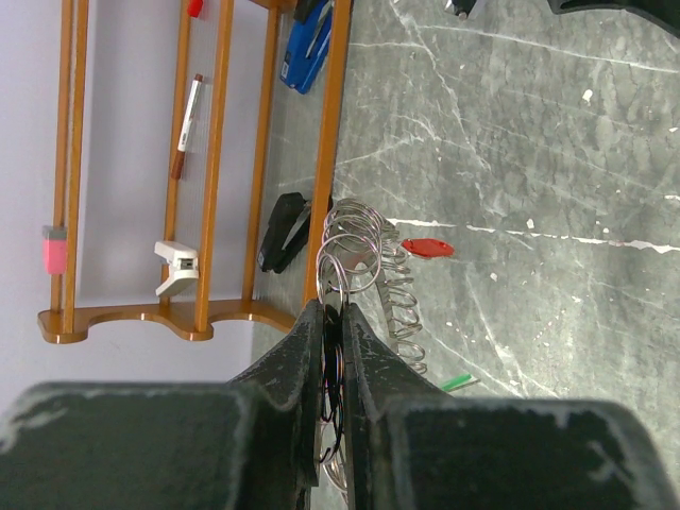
is the green tag at pixel x=457, y=380 on the gripper's right side
(A) Yes (B) No
A
How far forward of the tool tip is the green tag at pixel x=457, y=380, along the tool axis?
(A) 45 mm (B) 21 mm (C) 97 mm
C
